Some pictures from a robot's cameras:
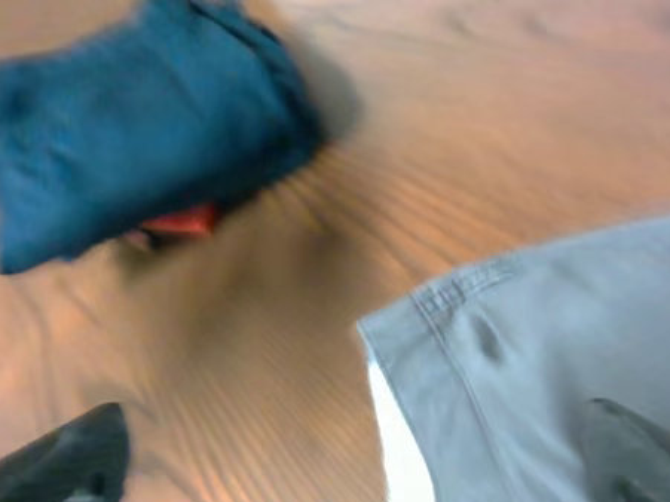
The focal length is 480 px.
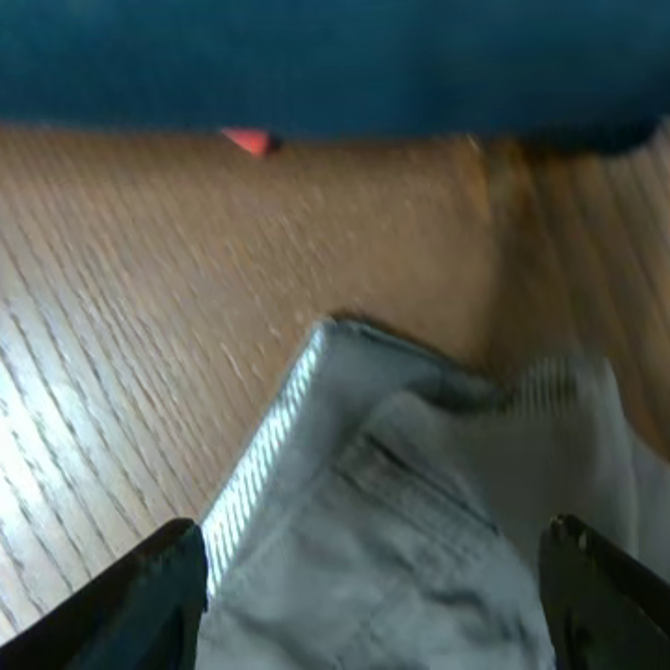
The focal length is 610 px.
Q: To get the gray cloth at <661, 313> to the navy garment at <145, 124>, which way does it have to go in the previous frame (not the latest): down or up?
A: Up
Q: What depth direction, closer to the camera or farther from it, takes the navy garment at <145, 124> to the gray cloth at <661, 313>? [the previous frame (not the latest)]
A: Closer
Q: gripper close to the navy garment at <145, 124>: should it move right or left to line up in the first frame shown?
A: Left
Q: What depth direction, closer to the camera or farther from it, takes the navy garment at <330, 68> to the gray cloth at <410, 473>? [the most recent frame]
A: Farther
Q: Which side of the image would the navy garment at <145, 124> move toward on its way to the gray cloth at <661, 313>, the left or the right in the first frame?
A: Right
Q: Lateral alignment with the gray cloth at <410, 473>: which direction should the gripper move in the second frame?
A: Right
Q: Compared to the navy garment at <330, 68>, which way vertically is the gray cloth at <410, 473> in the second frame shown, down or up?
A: Down
